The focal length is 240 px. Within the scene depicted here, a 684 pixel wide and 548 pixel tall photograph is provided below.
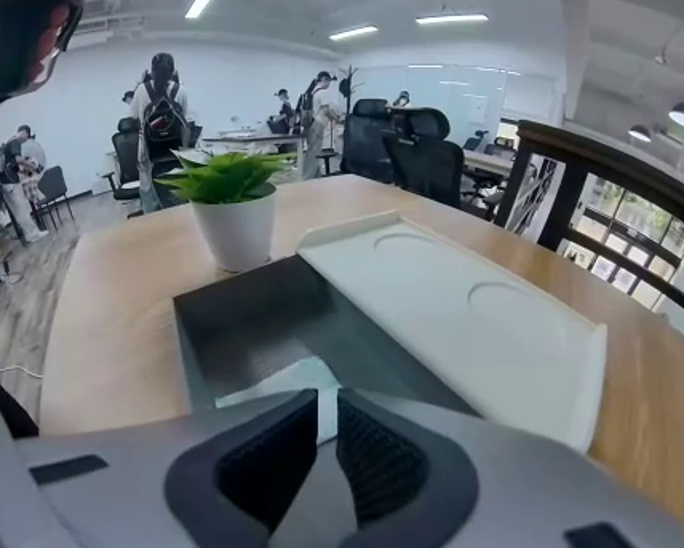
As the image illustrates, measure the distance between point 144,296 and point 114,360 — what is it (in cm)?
9.8

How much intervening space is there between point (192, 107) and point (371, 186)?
482.3cm

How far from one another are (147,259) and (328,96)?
11.656 ft

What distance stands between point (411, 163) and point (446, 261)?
119.1cm

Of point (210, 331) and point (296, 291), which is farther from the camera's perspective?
point (296, 291)

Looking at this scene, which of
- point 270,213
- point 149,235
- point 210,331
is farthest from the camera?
point 149,235

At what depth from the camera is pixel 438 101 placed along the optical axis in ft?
13.359

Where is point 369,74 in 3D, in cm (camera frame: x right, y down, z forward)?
(69.2, -439.5, 439.8)

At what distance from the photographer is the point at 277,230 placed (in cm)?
41.5

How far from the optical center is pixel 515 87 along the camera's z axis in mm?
3265

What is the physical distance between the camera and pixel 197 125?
3599mm

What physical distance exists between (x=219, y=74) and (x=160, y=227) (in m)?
5.127

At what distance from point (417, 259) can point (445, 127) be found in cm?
101.4

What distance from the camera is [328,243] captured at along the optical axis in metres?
0.231

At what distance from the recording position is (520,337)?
14.5cm

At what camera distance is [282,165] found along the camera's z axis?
10.50 inches

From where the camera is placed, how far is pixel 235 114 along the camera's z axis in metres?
3.962

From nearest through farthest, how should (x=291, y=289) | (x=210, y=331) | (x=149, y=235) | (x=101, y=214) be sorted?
(x=210, y=331)
(x=291, y=289)
(x=149, y=235)
(x=101, y=214)

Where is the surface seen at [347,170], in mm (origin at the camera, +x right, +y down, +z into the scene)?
(67, -1057, 2336)

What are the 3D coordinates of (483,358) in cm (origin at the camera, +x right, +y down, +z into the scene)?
(8.6, 5.1, 13.2)

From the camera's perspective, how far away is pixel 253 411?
7.8 cm

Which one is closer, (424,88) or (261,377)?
(261,377)

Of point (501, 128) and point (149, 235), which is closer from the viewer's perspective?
point (149, 235)
